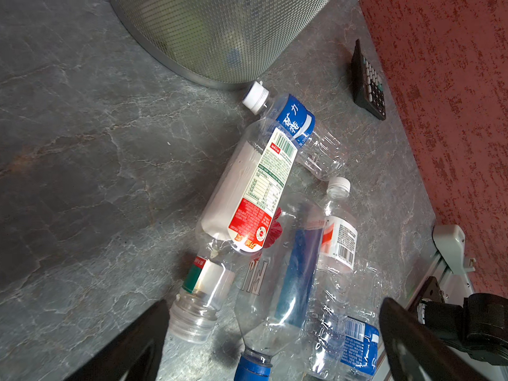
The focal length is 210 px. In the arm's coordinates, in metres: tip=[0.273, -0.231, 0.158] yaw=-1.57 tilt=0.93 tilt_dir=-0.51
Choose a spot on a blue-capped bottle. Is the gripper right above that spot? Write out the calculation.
Blue-capped bottle: pixel (278, 280)
Spot straight below the gripper: (199, 289)
Gap right in the picture ~ 0.068 m
Gap up in the picture ~ 0.005 m
Picture right, in the arm's axes = (cos(yaw), sin(yaw)) = (cos(-1.57), sin(-1.57)) = (0.001, -1.000)
Picture up, in the arm's axes = (-sin(yaw), cos(yaw)) = (1.000, 0.001)
Move = gap right * picture right + gap up * picture up = 0.068 * (0.001, -1.000) + 0.005 * (1.000, 0.001) = (0.005, -0.068) m
Goal = tip + move = (0.273, -0.231) + (0.005, -0.068) = (0.278, -0.299) m
Length of the move = sqrt(0.005**2 + (-0.068)**2) = 0.068 m
Lined up (within 0.02 m)? 0.068 >= 0.02, so no
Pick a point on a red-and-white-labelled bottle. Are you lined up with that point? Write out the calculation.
Red-and-white-labelled bottle: pixel (252, 191)
Spot straight below the gripper: (199, 289)
Gap right in the picture ~ 0.032 m
Gap up in the picture ~ 0.079 m
Picture right, in the arm's axes = (cos(yaw), sin(yaw)) = (cos(-1.57), sin(-1.57)) = (0.001, -1.000)
Picture up, in the arm's axes = (-sin(yaw), cos(yaw)) = (1.000, 0.001)
Move = gap right * picture right + gap up * picture up = 0.032 * (0.001, -1.000) + 0.079 * (1.000, 0.001) = (0.079, -0.032) m
Goal = tip + move = (0.273, -0.231) + (0.079, -0.032) = (0.352, -0.263) m
Length of the move = sqrt(0.079**2 + (-0.032)**2) = 0.085 m
Lined up (within 0.02 m)? 0.085 >= 0.02, so no
